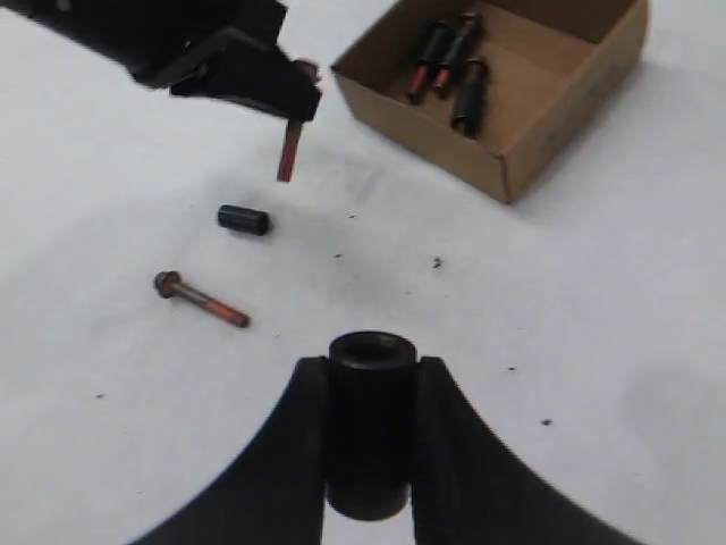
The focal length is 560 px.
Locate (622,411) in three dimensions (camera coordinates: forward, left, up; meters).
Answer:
(0.290, -0.132, -0.085)

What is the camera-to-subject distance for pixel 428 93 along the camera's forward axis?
16.68 inches

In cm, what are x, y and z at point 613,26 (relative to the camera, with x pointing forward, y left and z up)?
(38.0, -16.7, 15.1)

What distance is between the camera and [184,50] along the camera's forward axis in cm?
26.0

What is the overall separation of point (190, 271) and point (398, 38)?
232 millimetres

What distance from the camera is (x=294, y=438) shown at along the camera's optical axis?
8.2cm

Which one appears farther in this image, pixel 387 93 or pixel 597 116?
pixel 387 93

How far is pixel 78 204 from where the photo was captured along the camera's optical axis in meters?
0.466

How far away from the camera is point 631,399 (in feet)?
0.958

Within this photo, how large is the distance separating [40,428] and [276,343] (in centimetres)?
17.3

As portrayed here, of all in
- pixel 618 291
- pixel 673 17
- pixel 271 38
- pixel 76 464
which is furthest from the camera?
pixel 673 17

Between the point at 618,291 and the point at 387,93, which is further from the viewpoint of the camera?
the point at 387,93

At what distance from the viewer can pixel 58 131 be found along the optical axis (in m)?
0.517

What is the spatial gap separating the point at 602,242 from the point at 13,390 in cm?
41.2

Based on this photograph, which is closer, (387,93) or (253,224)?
(253,224)

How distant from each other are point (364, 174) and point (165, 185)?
168 millimetres

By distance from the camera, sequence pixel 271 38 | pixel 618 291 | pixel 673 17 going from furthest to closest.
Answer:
pixel 673 17, pixel 618 291, pixel 271 38

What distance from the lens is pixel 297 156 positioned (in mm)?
430

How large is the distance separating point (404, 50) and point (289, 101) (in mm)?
167

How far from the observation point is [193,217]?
42.8 cm

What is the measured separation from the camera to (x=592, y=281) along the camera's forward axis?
327 mm

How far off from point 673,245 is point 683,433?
4.19 inches

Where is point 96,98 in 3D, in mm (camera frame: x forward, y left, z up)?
(525, 255, 141)
